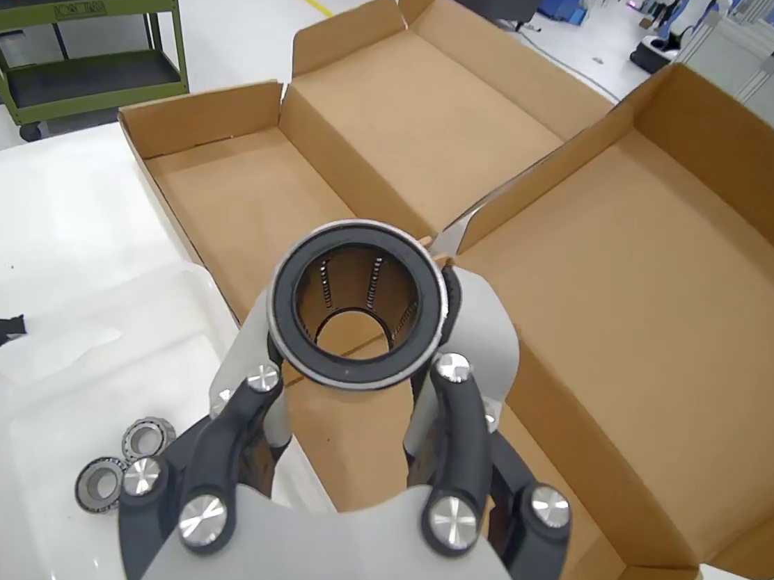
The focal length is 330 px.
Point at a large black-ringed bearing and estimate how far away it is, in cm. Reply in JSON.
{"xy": [349, 238], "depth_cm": 10.0}
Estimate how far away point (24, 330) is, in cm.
20.0
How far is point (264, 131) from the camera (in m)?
0.477
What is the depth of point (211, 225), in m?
0.376
